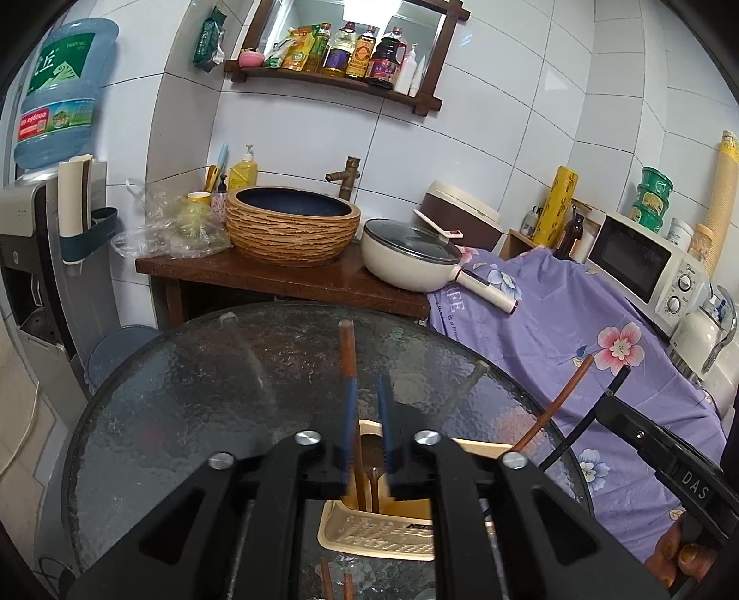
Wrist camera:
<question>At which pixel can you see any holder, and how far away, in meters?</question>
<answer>(379, 538), 0.162 m</answer>
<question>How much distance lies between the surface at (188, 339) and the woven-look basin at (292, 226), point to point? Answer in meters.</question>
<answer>about 0.334 m</answer>
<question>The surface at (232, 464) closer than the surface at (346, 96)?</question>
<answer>yep</answer>
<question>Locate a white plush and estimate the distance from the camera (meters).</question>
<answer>can't see any white plush</answer>
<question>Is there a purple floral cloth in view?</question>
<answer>yep</answer>
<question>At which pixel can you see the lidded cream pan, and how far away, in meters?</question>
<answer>(411, 259), 0.663 m</answer>
